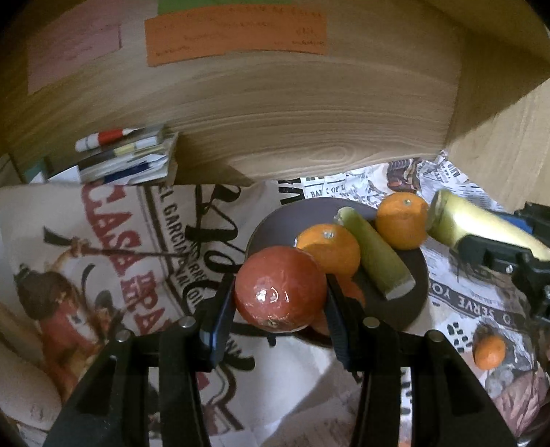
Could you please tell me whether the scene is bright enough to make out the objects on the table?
Yes, the scene is lit well enough to make out the objects clearly.
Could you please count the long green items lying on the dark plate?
There is one long green item on the dark plate.
Who's farther from the camera here, the dark brown plate at <276, 224> or the green cut stalk at <375, 255>? Tell me briefly.
That's the dark brown plate.
Is point <102, 119> or the spot at <97, 242> the nearer one? Tell me briefly.
The closer one is the spot at <97, 242>.
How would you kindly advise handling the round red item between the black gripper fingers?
Please hold it with a gentle, even grip so that it is neither bruised nor dropped.
How far off is the tall wooden panel at <298, 114> from whoever took this picture? Tell me briefly.
That's 26 centimeters.
